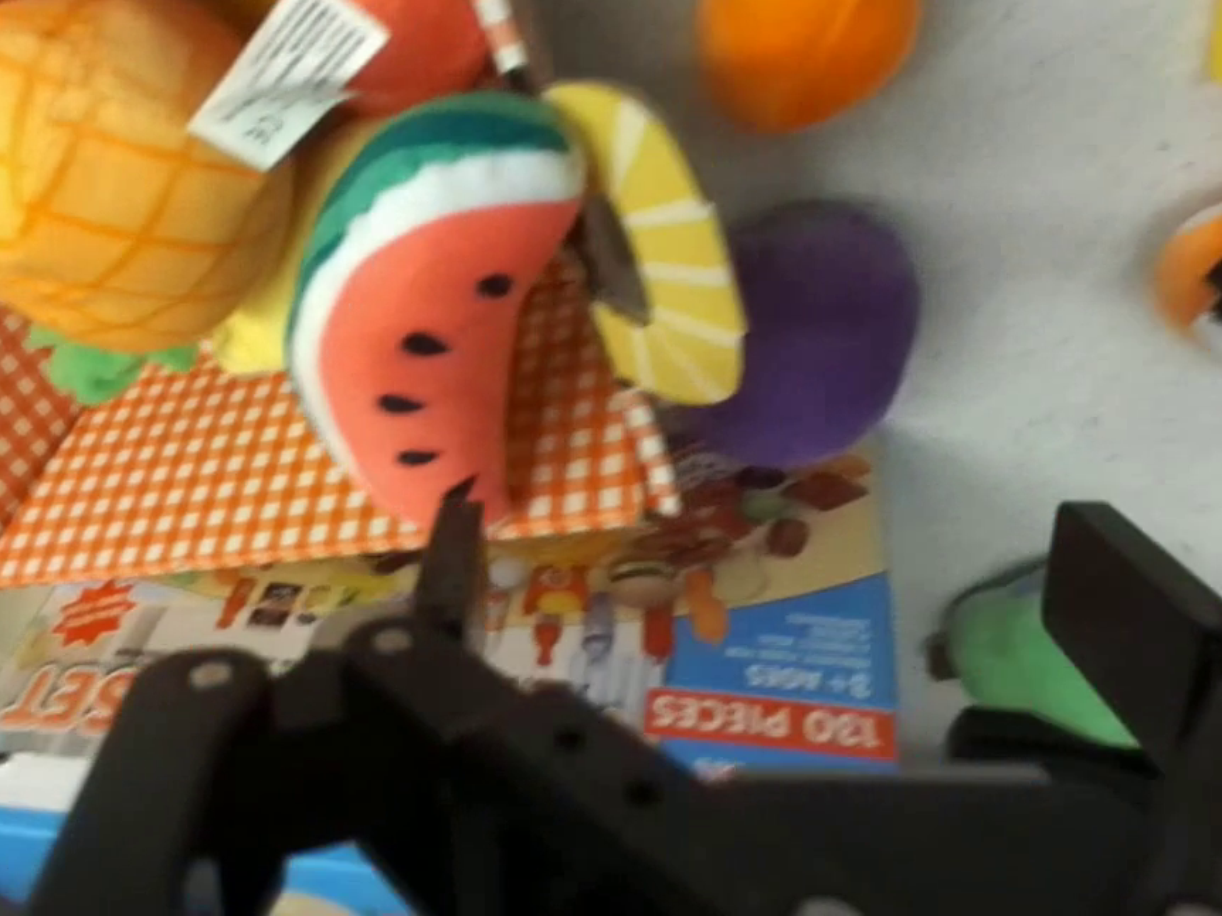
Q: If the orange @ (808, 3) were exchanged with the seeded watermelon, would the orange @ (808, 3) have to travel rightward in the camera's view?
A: No.
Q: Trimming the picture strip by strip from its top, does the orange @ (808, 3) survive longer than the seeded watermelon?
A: No.
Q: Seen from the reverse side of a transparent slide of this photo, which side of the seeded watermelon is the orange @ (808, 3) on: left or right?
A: Left.
